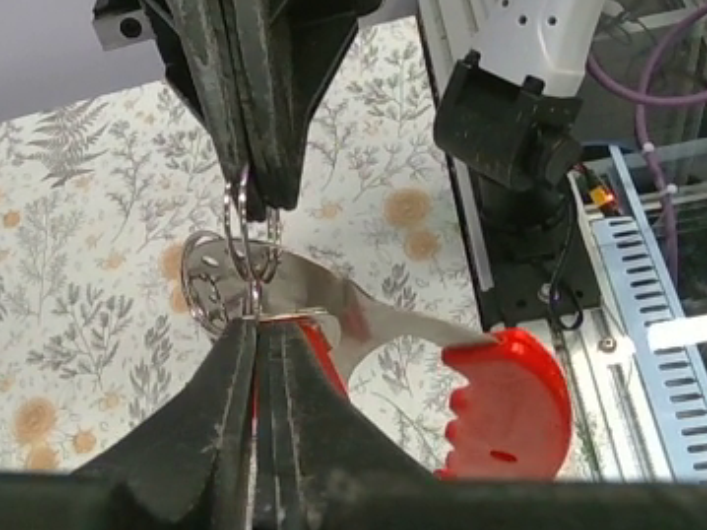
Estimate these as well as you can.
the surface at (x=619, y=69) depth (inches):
27
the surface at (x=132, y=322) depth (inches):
25
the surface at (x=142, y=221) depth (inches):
28
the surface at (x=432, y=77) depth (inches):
29
